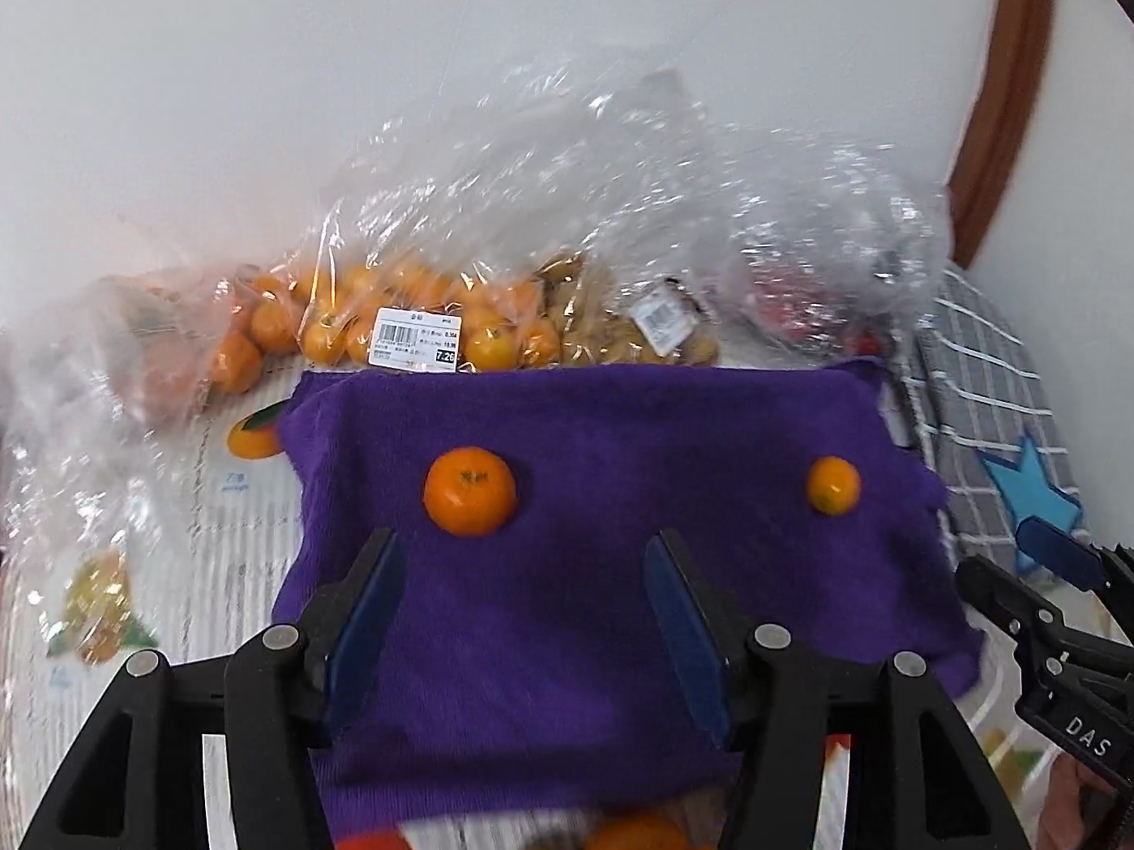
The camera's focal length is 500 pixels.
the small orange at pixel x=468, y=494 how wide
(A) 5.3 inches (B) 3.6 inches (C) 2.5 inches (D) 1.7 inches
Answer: D
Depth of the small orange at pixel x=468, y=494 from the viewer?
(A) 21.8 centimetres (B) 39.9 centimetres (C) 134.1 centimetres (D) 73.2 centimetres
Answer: A
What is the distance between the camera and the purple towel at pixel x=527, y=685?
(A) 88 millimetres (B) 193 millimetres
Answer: B
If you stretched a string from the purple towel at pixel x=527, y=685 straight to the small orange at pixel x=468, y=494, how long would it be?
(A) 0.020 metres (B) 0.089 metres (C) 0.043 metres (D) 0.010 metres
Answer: B
